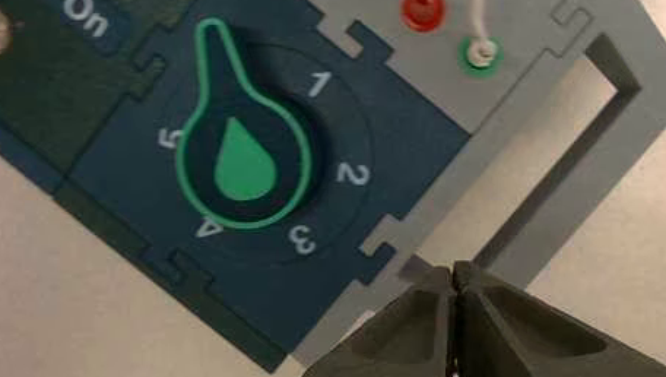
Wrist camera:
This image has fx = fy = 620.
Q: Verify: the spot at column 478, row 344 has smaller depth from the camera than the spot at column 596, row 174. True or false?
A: True
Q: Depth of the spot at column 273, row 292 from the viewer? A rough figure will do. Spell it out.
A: Twenty-three centimetres
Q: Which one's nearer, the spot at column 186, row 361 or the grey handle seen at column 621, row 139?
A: The grey handle seen at column 621, row 139
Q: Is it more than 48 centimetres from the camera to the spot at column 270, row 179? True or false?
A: False
